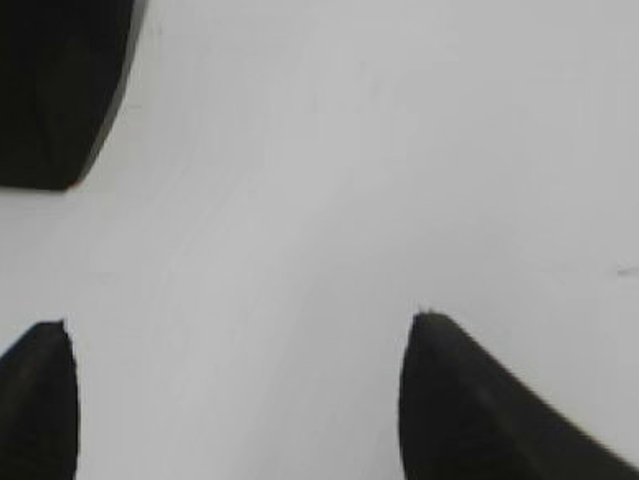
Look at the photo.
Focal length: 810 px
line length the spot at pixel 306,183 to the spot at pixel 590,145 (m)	0.141
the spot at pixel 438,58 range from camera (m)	0.433
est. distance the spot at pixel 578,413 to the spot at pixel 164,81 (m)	0.252
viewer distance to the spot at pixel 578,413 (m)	0.347
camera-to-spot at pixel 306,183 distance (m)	0.392
